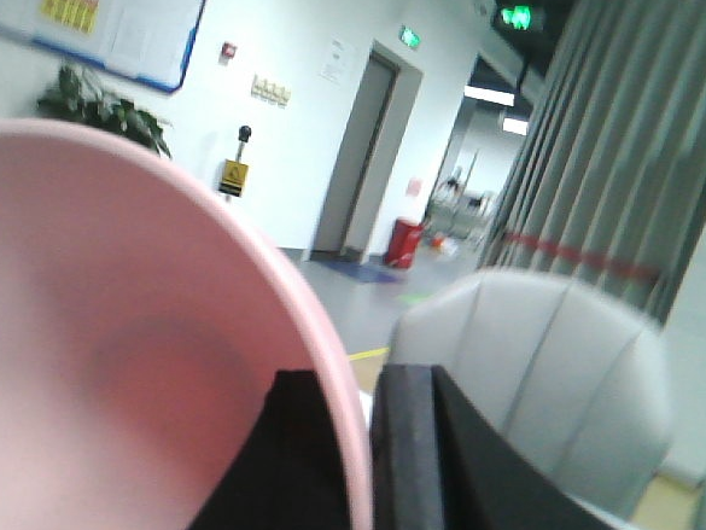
Operator: How far off is the spot at (454, 496) from whoever took this picture in cm?
Robot: Approx. 7.8 cm
Operator: Taking depth into account, what's the distance between the spot at (514, 383) and the spot at (302, 307) in cm?
Robot: Approx. 107.0 cm
Operator: Along the viewing direction, how far away is the spot at (421, 435) in cm?
Robot: Approx. 9.0 cm
Operator: nearer the camera? the spot at (109, 470) or the spot at (514, 383)
Robot: The spot at (109, 470)
